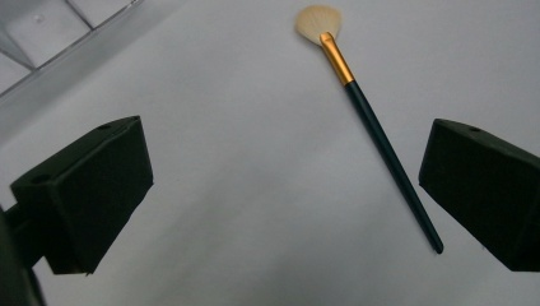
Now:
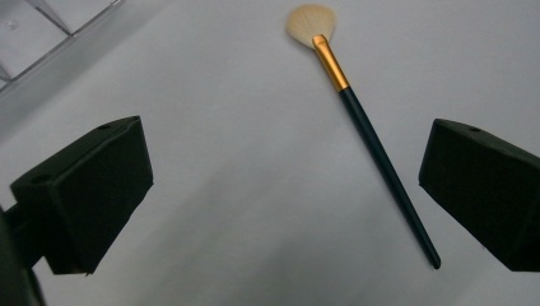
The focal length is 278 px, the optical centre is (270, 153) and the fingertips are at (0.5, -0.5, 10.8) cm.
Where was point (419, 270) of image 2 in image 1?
[423, 256]
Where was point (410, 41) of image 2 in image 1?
[412, 41]
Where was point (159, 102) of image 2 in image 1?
[171, 96]
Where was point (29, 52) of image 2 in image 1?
[52, 45]
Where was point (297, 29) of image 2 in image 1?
[305, 27]
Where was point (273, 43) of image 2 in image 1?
[282, 40]
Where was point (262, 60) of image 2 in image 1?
[272, 56]
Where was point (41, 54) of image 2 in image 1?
[63, 46]
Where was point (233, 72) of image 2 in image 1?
[244, 67]
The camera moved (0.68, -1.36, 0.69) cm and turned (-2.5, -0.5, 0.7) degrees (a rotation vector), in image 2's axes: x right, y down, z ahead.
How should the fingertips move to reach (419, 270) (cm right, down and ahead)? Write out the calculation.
Same point in image 1: (423, 256)
Lens distortion: small
With the camera's turn undone = (423, 256) rotated by (2.5, 0.5, -0.7) degrees = (425, 241)
Disparity in y = 241 − 270 = -29 px
Pixels from centre = 241 − 153 = 88 px
Depth = (focal length × move down − pixels from centre × move ahead) ÷ disparity = (278 × (-1.36) − 88 × 0.69) ÷ (-29) = (-378.08 − 60.72) ÷ (-29) = -438.8 ÷ (-29) = 15.1 cm
Right of the camera ≈ 8.2 cm
Down from the camera ≈ 6.5 cm
From the fingertips = (right, down, depth) − fingertips = (8.2, 6.5, 15.1) − (0.5, -0.5, 10.8) = (7.7, 7.0, 4.3) cm
Between the fingers? no
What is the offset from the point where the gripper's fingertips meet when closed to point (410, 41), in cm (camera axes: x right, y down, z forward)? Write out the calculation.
Same point in image 1: (412, 41)
Lens distortion: small
With the camera's turn undone = (412, 41) rotated by (2.5, 0.5, -0.7) degrees = (416, 24)
Disparity in y = 24 − 41 = -17 px
Pixels from centre = 24 − 153 = -129 px
Depth = (focal length × move down − pixels from centre × move ahead) ÷ disparity = (278 × (-1.36) − (-129) × 0.69) ÷ (-17) = (-378.08 − (-89.01)) ÷ (-17) = -289.07 ÷ (-17) = 17.0 cm
Right of the camera = (x − centre x) × depth ÷ focal length = (410 − 270) × 17.0 ÷ 278 = 8.6 cm
Down from the camera = (y − centre y) × depth ÷ focal length = (41 − 153) × 17.0 ÷ 278 = -6.8 cm
From the fingertips = (right, down, depth) − fingertips = (8.6, -6.8, 17.0) − (0.5, -0.5, 10.8) = (8.1, -6.3, 6.2) cm
Between the fingers? no
